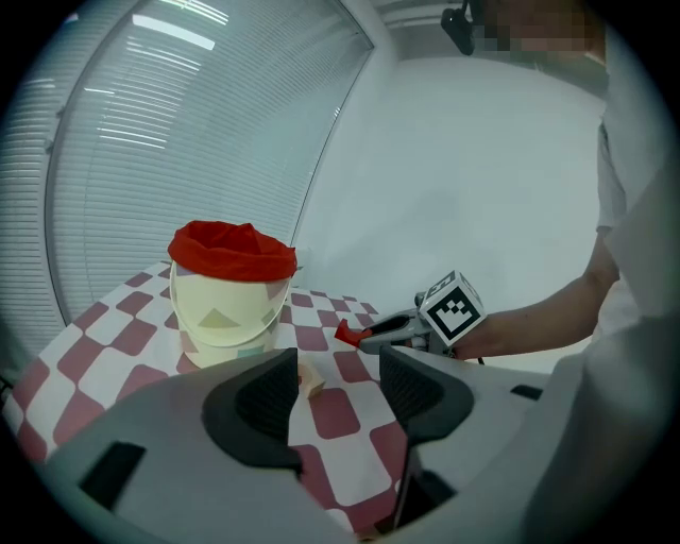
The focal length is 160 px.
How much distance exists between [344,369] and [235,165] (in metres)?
0.77

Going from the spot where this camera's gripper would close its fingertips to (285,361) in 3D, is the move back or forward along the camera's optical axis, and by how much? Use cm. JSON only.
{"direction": "back", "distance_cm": 3.2}

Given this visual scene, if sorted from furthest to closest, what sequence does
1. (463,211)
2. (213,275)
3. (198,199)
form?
(463,211) → (198,199) → (213,275)

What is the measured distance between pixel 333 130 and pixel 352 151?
0.623ft

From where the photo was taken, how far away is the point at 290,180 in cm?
68.7

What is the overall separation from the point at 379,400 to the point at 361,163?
1138 millimetres

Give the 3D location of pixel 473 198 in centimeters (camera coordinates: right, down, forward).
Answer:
(60.7, -33.9, 57.2)

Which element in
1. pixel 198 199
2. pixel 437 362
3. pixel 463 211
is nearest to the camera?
pixel 437 362

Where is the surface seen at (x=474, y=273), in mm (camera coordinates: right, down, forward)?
(587, 7, 585)

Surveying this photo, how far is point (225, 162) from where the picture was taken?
0.46 meters

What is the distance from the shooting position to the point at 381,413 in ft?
0.70

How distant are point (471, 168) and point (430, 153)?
0.22 m

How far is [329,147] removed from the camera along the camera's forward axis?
0.73 metres

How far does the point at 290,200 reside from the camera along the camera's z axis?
0.73 m

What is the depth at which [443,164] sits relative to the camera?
25.01 inches

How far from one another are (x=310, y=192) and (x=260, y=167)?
28.6cm

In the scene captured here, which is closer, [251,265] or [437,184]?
[251,265]

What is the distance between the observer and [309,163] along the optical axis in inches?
27.99

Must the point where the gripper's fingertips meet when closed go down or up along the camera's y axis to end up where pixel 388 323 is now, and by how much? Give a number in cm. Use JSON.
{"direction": "down", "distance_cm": 4.6}

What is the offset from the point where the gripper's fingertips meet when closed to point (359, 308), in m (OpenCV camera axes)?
(0.064, 0.086, 0.487)

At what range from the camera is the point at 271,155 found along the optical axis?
0.57 m

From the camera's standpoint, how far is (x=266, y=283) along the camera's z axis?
0.606ft

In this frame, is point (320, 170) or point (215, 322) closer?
point (215, 322)

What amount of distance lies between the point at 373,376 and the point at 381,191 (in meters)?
0.88

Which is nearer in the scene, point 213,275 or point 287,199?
point 213,275

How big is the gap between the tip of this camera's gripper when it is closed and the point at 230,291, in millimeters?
142

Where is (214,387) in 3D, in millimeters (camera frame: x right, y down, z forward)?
(-46, 42, 42)
